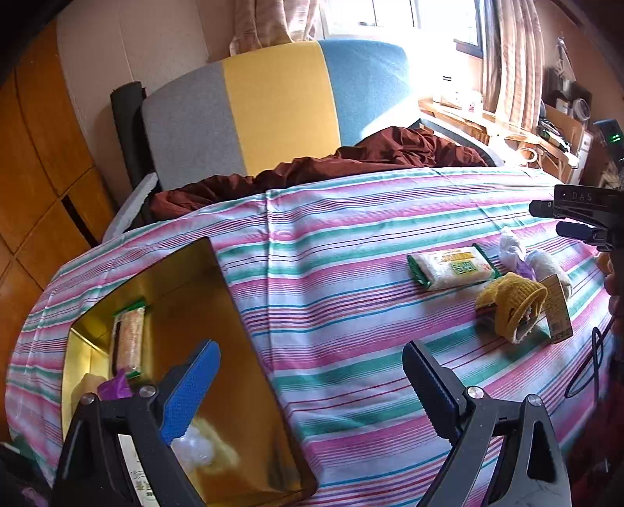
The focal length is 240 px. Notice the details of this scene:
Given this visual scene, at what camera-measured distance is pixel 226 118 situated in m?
0.70

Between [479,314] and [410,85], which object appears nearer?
[479,314]

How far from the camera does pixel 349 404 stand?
0.563 ft

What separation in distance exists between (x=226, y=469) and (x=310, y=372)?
120 millimetres

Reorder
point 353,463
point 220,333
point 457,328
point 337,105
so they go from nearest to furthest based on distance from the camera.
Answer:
point 353,463
point 457,328
point 220,333
point 337,105

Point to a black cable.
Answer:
[588,367]

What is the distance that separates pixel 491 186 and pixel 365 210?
30.6 cm

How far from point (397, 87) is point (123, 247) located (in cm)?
106.3

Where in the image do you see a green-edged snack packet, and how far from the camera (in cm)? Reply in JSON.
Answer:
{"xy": [452, 267], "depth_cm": 22.5}

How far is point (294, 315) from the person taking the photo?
24.1cm

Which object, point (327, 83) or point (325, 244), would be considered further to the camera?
point (327, 83)

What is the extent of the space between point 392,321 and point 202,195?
487 millimetres

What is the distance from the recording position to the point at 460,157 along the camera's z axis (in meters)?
0.53

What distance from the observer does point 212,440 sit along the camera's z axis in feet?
0.53

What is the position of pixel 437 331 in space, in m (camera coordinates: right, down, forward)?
(0.120, 0.055, 0.199)

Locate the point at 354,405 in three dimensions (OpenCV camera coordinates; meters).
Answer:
(0.035, 0.107, 0.169)

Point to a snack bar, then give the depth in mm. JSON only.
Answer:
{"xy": [129, 339], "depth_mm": 220}

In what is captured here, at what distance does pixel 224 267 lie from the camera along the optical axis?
29.4 centimetres

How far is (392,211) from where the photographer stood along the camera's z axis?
332 mm

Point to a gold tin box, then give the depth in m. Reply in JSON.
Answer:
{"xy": [218, 319], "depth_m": 0.245}

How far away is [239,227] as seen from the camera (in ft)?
1.14
